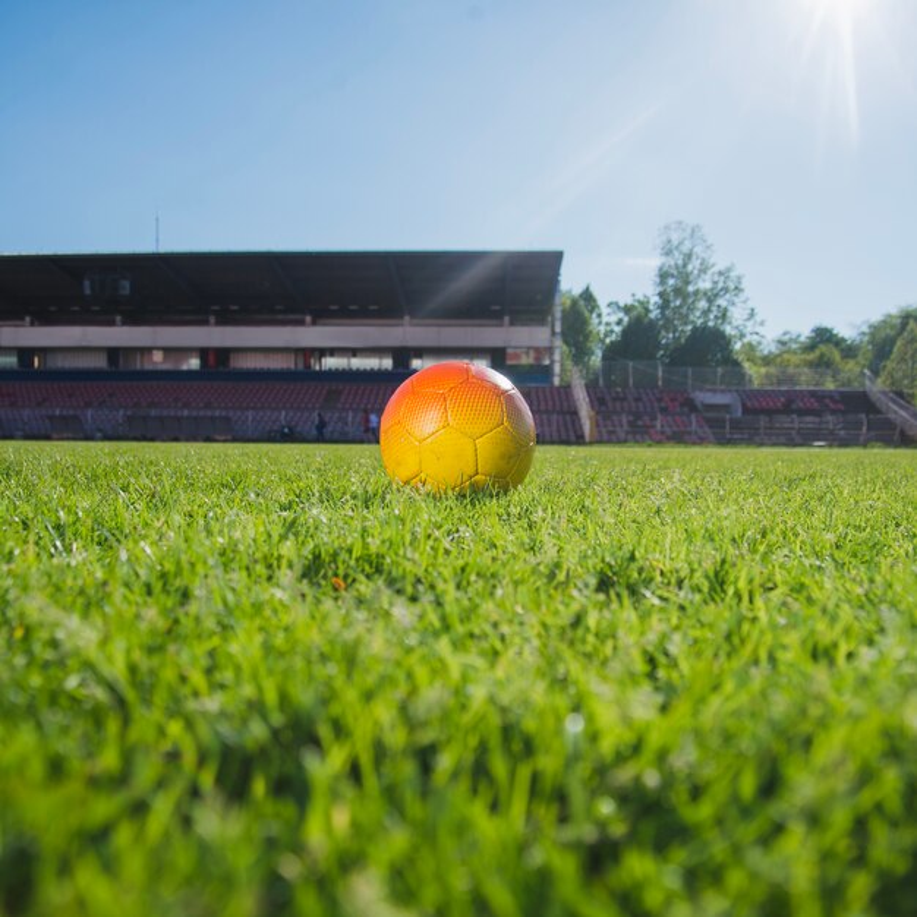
The real-world width of the soccer ball at x=457, y=429 is close to 0.22m.
From where the picture was taken, the soccer ball at x=457, y=429 is about 1.35m away.
